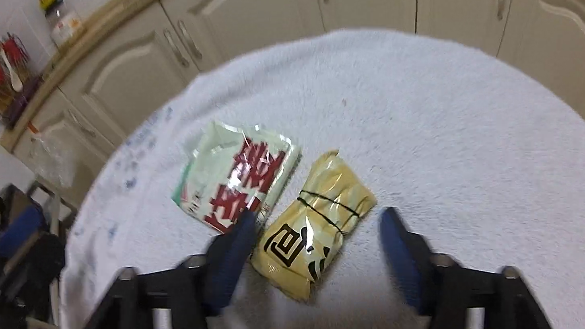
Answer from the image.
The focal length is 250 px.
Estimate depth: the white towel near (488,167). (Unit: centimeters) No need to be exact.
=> 12 cm
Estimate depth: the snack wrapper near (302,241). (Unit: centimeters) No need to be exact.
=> 10 cm
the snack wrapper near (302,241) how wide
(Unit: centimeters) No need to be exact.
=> 3 cm
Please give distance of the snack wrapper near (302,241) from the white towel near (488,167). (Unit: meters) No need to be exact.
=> 0.12 m
